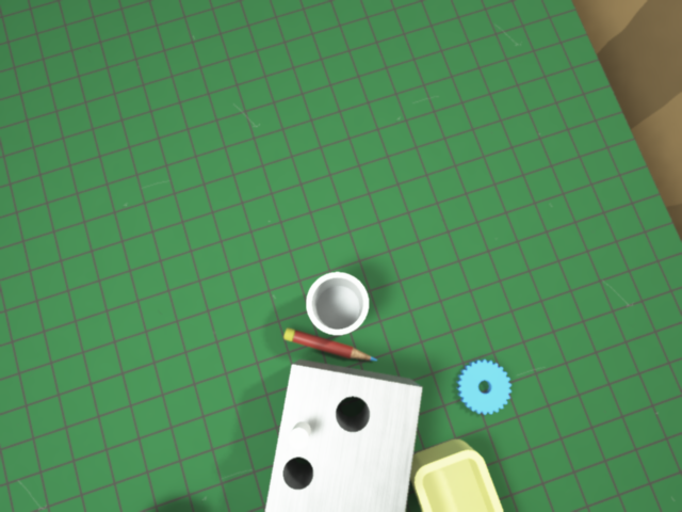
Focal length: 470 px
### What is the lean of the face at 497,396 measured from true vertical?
90°.

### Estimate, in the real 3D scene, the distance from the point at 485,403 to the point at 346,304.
0.16 m.

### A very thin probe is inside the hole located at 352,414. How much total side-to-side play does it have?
0.03 m.

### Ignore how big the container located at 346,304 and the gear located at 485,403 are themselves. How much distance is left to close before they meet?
0.11 m.

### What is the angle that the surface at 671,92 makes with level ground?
90°.

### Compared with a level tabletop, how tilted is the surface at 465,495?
0°.

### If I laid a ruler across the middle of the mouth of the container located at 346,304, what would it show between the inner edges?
0.04 m.

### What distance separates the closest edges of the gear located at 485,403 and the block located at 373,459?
0.04 m.

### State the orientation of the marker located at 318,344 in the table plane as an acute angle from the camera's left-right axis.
16°.

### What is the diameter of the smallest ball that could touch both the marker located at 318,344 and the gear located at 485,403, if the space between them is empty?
0.08 m.

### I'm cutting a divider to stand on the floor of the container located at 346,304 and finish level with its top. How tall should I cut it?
0.06 m.

